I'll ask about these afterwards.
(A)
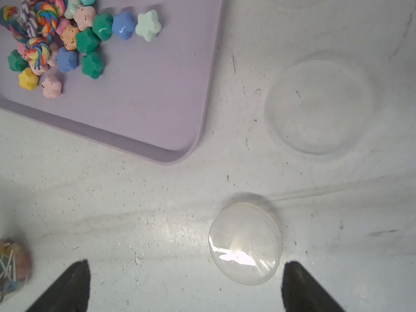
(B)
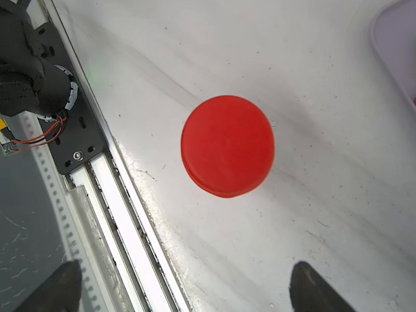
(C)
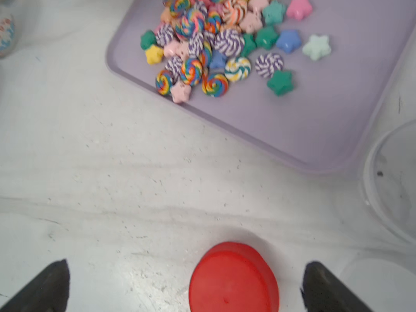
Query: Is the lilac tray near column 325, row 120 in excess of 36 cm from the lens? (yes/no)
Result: No
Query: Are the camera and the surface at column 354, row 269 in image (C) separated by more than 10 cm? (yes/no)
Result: Yes
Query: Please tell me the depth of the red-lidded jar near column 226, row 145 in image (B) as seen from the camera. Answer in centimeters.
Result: 18.1 cm
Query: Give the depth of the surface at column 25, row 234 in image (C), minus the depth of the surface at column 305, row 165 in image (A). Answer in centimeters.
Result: 12.3 cm
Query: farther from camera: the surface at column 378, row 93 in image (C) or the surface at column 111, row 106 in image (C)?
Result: The surface at column 111, row 106 in image (C)
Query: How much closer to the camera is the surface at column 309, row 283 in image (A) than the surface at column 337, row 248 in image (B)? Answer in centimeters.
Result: 20.7 cm
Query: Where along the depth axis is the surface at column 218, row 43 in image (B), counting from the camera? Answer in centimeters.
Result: 32.0 cm
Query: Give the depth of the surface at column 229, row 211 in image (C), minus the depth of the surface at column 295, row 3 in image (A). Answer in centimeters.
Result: 7.4 cm
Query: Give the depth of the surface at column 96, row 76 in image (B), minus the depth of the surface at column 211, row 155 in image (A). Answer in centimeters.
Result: 10.9 cm
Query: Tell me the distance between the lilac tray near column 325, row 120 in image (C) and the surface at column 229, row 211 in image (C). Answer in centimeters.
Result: 11.8 cm
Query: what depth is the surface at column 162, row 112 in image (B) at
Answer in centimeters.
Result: 32.1 cm
